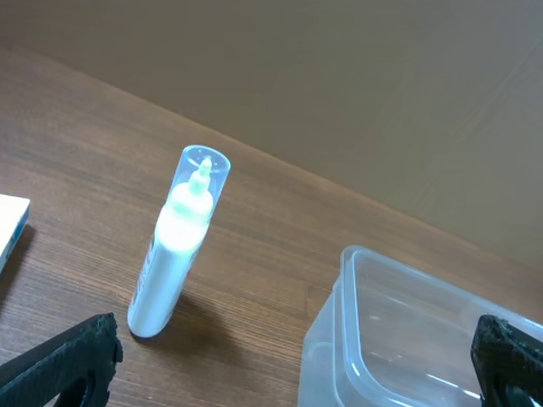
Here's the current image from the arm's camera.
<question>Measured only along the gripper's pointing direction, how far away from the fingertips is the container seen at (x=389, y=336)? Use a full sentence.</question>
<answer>Along the gripper's pointing direction, the container seen at (x=389, y=336) lies ahead of the fingertips by 0.16m.</answer>
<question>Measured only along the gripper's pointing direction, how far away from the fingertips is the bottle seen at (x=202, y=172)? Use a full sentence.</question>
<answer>Along the gripper's pointing direction, the bottle seen at (x=202, y=172) lies ahead of the fingertips by 0.14m.</answer>
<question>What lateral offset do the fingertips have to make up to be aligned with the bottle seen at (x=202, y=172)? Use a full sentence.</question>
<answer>The lateral offset of the bottle seen at (x=202, y=172) from the gripper fingertips is 0.06m to the left.</answer>
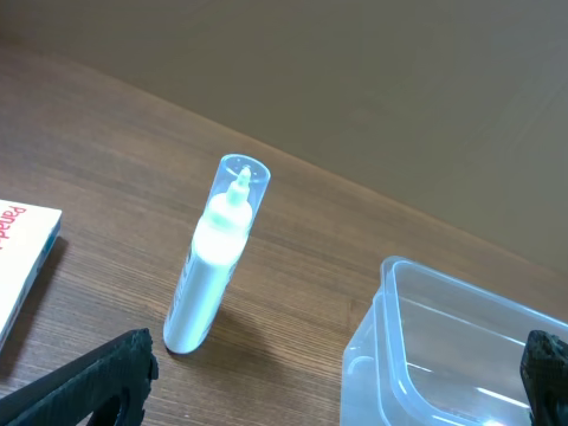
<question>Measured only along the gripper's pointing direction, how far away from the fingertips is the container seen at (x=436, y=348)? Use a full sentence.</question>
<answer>Along the gripper's pointing direction, the container seen at (x=436, y=348) lies ahead of the fingertips by 0.16m.</answer>
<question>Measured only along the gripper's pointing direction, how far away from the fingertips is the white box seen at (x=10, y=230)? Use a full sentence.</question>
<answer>Along the gripper's pointing direction, the white box seen at (x=10, y=230) lies ahead of the fingertips by 0.15m.</answer>
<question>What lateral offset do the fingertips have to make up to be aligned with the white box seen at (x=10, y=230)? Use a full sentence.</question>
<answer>The lateral offset of the white box seen at (x=10, y=230) from the gripper fingertips is 0.22m to the left.</answer>
